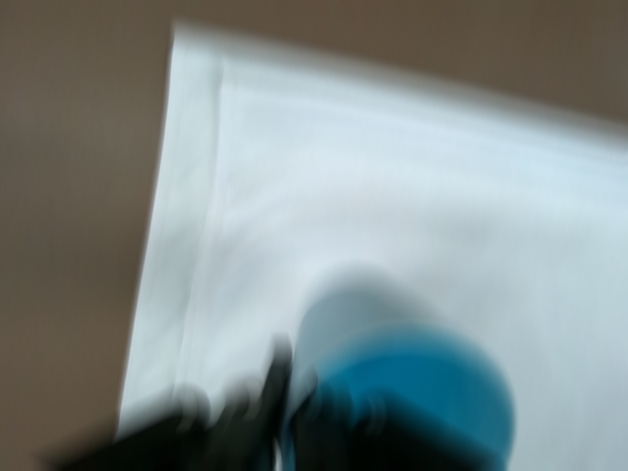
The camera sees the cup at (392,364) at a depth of 19.8cm.
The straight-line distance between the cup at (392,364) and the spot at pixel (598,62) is 30.4cm.
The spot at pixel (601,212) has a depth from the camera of 32.6cm.
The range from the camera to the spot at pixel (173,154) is 29.7cm.
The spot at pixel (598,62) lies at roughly 30.8cm from the camera.
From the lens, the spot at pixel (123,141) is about 29.5cm away.
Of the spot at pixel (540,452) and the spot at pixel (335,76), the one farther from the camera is the spot at pixel (540,452).
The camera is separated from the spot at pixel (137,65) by 28.7cm.
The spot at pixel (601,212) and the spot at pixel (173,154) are 36.2cm apart.
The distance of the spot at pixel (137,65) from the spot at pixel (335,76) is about 15.1cm.
